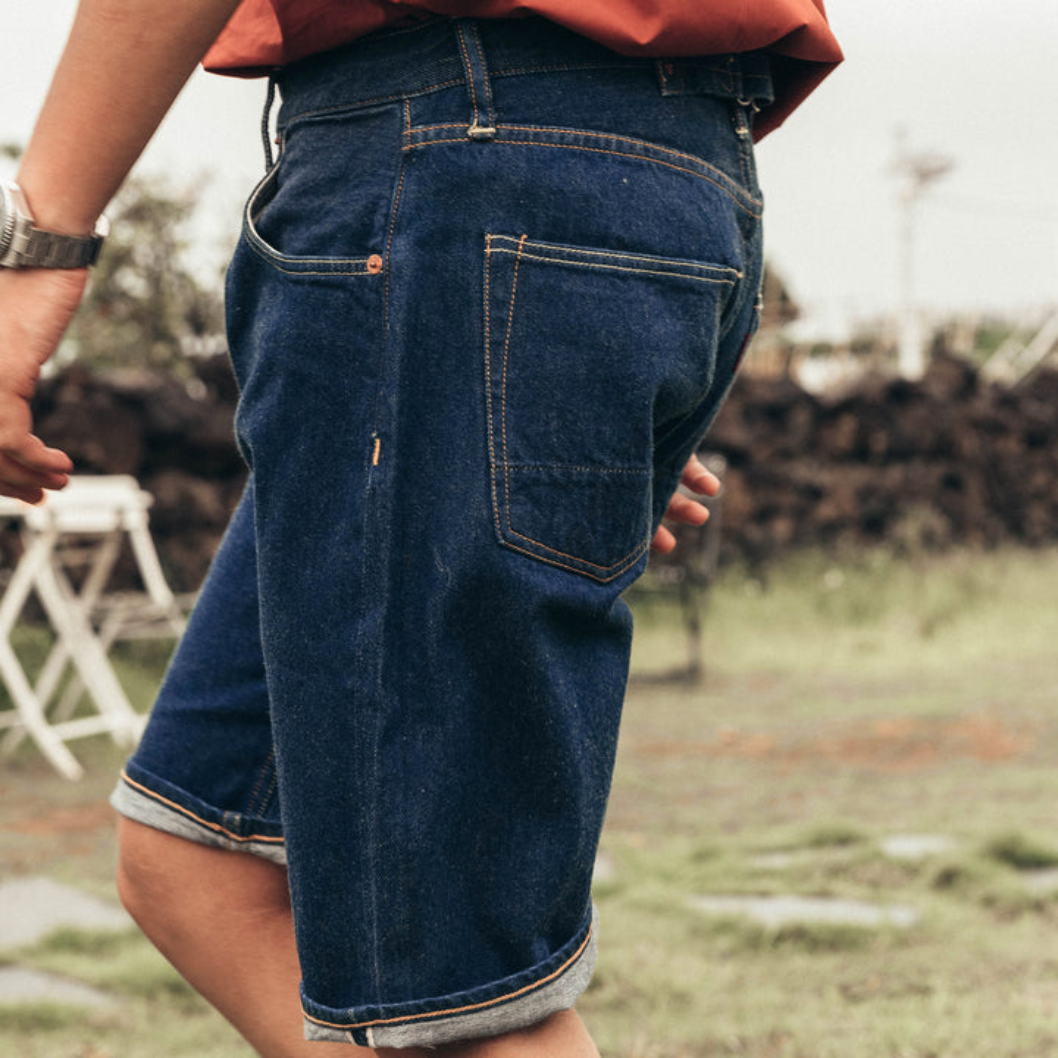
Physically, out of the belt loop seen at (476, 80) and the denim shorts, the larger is the denim shorts.
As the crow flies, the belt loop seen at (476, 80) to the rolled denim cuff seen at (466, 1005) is 47.8 cm.
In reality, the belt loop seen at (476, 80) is 1.1 cm wide.
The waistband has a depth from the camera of 108.2 cm.
